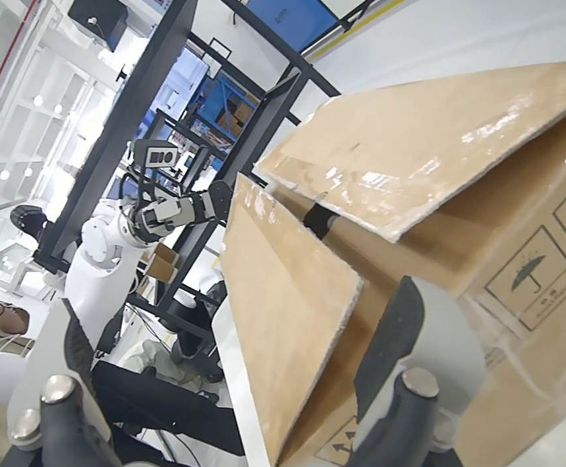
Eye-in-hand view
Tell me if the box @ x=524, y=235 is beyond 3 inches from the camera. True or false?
true
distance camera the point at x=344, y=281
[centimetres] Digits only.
13.2
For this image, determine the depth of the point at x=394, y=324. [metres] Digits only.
0.089
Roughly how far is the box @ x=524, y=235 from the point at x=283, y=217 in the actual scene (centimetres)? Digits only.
13.3
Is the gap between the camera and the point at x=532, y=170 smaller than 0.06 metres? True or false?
false
